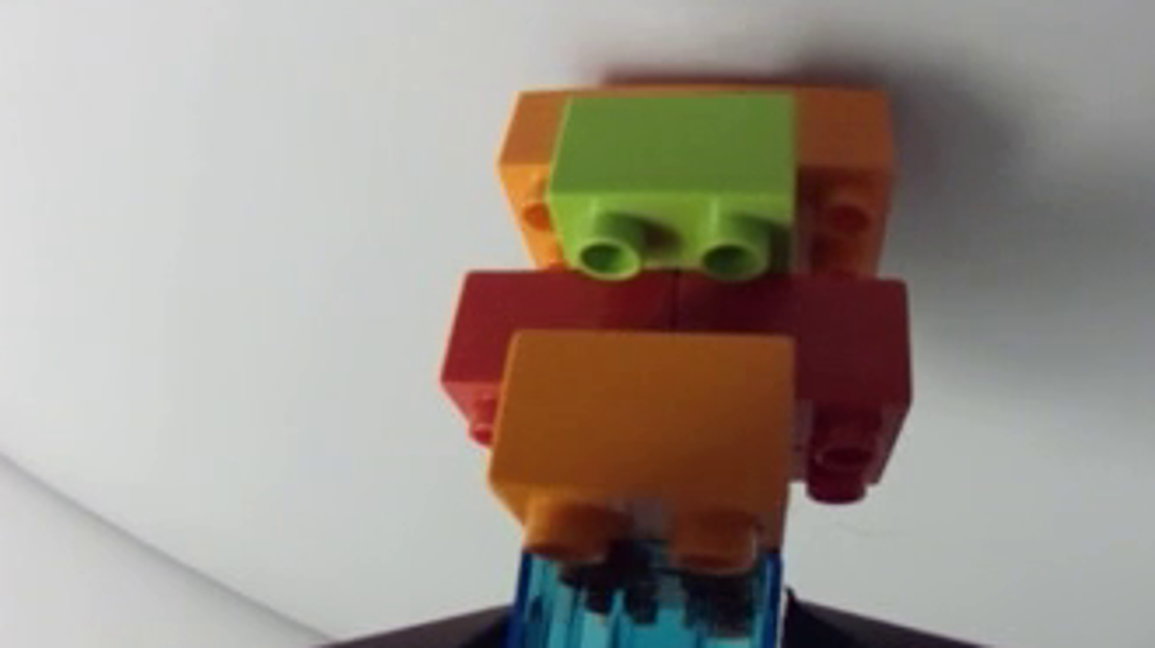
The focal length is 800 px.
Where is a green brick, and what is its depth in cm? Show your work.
Pixel: (670, 166)
Opposite edges: (547, 185), (792, 185)
Size in the image = 792 - 547 = 245 px
True size: about 2.6 cm
Depth = focal length * true size / size in the image = 800 * 2.6 / 245 = 8.5 cm
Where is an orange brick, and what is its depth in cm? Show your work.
Pixel: (645, 415)
Opposite edges: (495, 448), (789, 454)
Size in the image = sqrt((789 - 495)^2 + (454 - 448)^2) = 294 px
True size: about 2.7 cm
Depth = focal length * true size / size in the image = 800 * 2.7 / 294 = 7.3 cm
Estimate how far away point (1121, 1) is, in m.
0.096
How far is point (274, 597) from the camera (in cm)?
59.7
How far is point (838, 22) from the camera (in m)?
0.117
